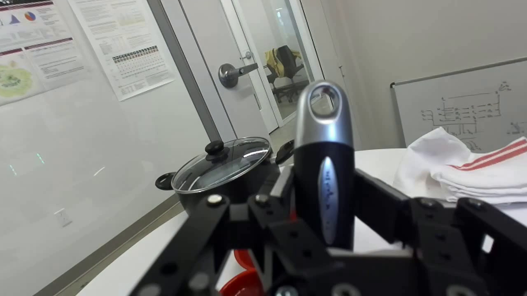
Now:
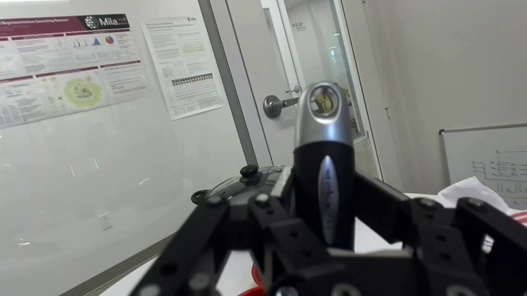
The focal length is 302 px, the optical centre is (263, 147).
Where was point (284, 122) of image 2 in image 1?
[242, 91]
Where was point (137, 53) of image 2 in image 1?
[67, 29]
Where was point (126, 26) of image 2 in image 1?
[48, 0]
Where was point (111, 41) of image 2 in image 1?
[32, 17]
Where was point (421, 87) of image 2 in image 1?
[371, 43]
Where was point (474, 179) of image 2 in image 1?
[440, 130]
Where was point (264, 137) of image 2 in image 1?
[223, 109]
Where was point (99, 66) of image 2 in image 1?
[22, 48]
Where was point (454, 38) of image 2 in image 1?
out of view
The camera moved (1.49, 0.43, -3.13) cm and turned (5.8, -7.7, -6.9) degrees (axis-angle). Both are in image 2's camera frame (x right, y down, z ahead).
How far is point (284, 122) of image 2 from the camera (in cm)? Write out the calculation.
Match in image 1: (242, 91)
Lens distortion: small
Corrected for the turn = (242, 91) rotated by (-5.8, 7.7, 6.9) degrees = (288, 122)
Disparity in x = 288 - 284 = 4 px, too small to triangulate
Depth ≈ 132.3 cm
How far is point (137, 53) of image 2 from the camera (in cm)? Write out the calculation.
Match in image 1: (67, 29)
Lens distortion: small
Corrected for the turn = (67, 29) rotated by (-5.8, 7.7, 6.9) degrees = (138, 52)
Disparity in x = 138 - 137 = 1 px, too small to triangulate
Depth ≈ 160.1 cm
